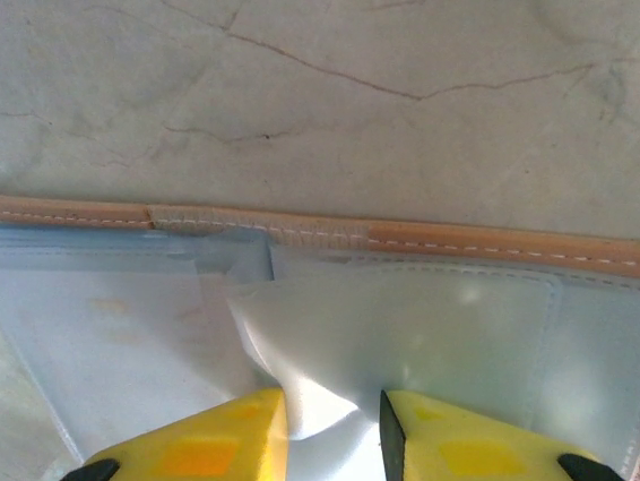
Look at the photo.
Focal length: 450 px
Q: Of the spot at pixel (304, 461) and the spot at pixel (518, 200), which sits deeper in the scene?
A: The spot at pixel (304, 461) is farther.
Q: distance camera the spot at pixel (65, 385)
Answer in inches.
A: About 4.6 in.
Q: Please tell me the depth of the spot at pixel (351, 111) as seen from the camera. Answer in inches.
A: The spot at pixel (351, 111) sits about 2.6 in away.
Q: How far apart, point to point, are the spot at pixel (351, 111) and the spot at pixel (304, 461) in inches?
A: They're about 3.4 in apart.
